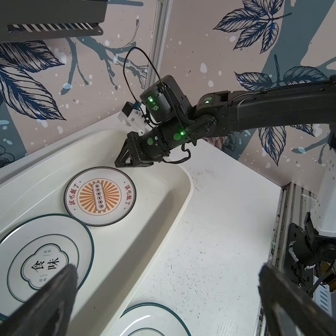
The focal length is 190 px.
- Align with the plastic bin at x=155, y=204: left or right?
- Left
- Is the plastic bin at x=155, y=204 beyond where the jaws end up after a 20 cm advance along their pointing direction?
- Yes
